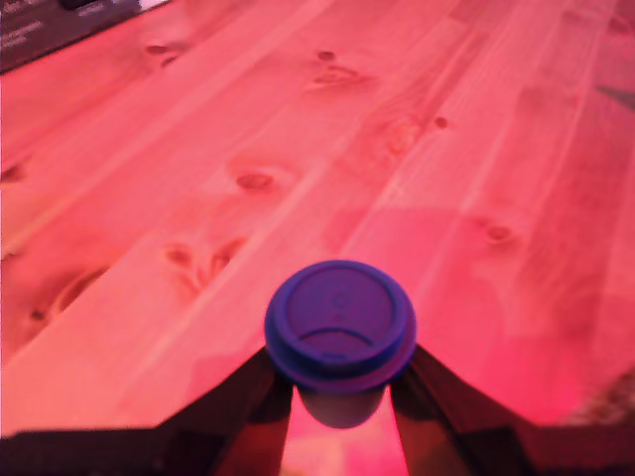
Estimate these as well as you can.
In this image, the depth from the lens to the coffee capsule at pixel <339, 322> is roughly 101 mm.
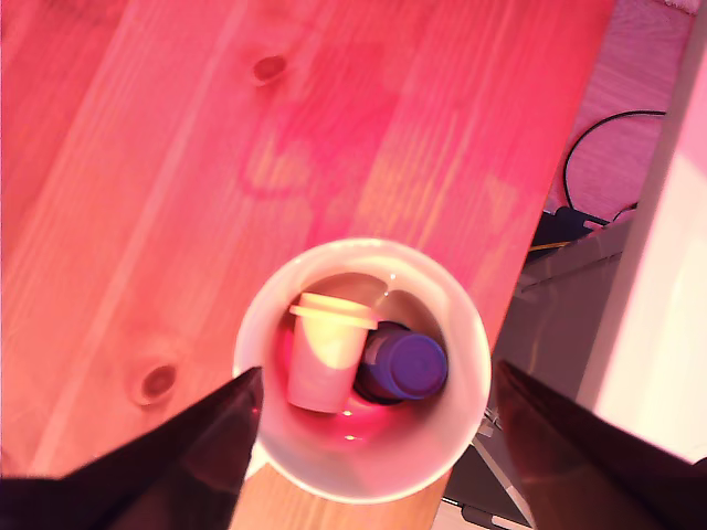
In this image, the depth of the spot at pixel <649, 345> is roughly 234 mm.
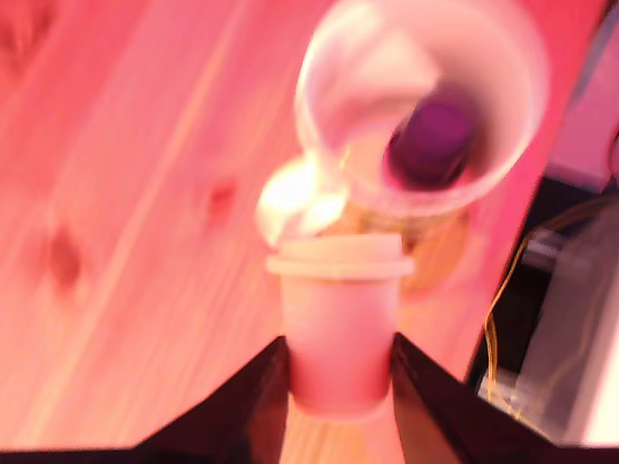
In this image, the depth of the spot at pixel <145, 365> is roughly 244 mm.
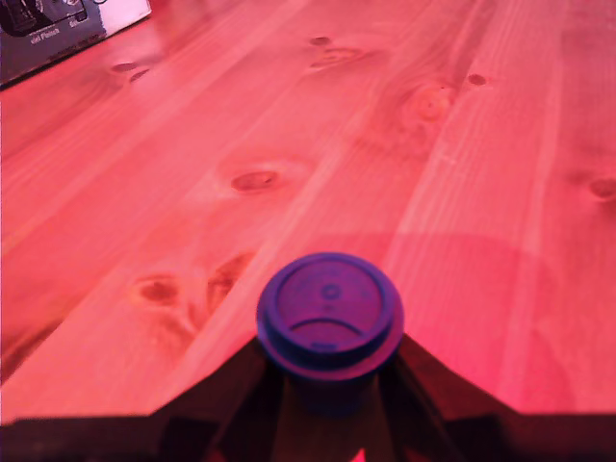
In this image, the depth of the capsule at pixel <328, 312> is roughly 101 mm.
